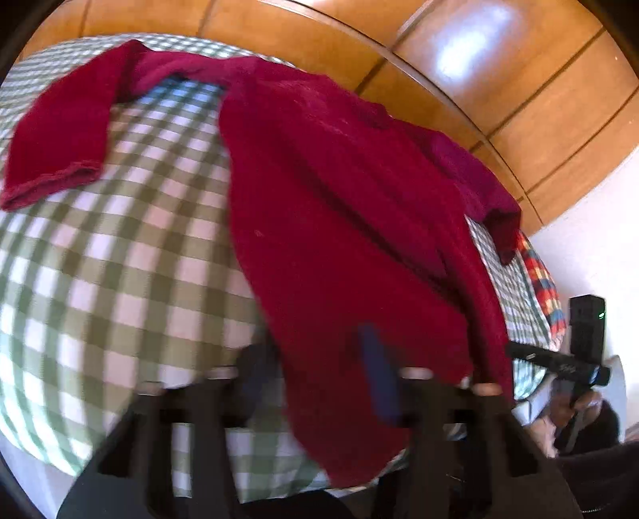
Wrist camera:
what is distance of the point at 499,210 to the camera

Roughly 16.6 in.

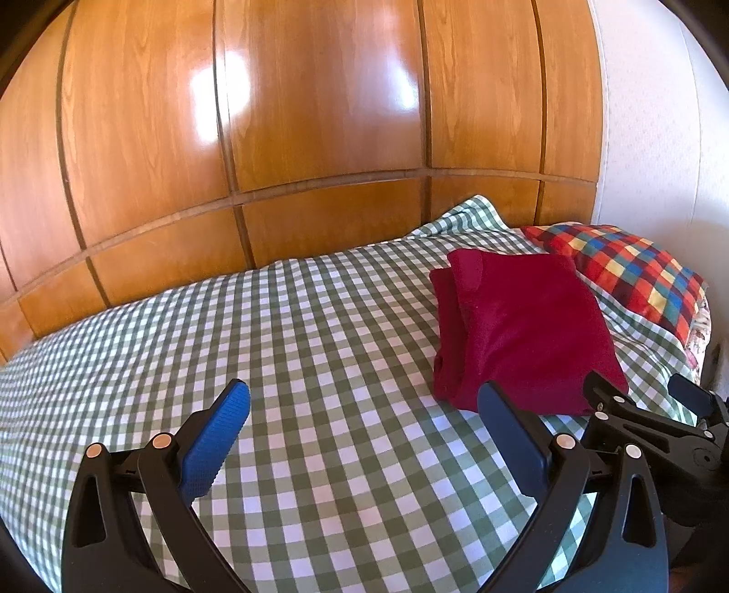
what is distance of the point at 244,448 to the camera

Roughly 8.9 in.

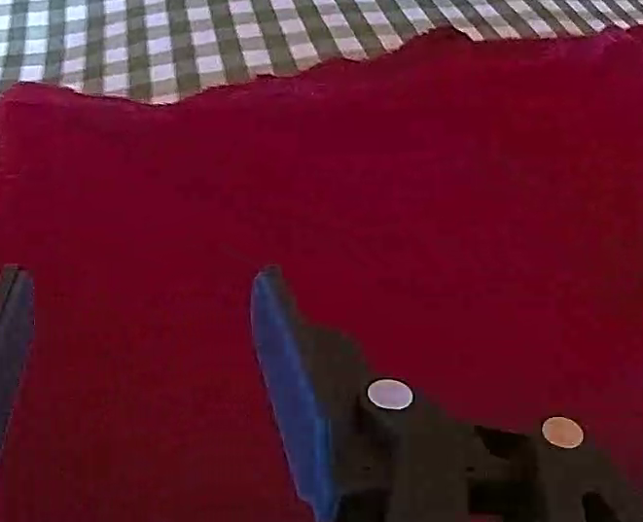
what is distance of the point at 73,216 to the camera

Roughly 8.7 in.

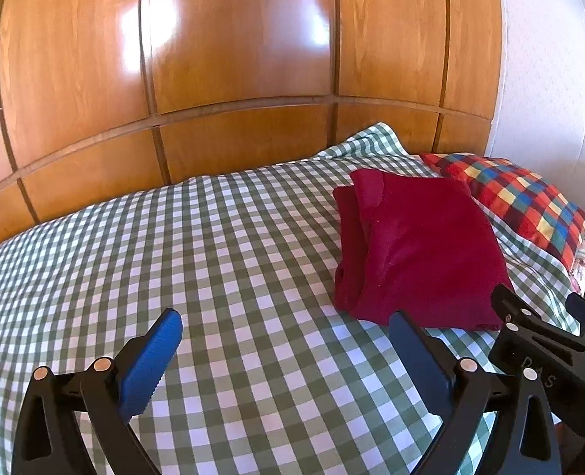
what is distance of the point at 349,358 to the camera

Roughly 8.5 in.

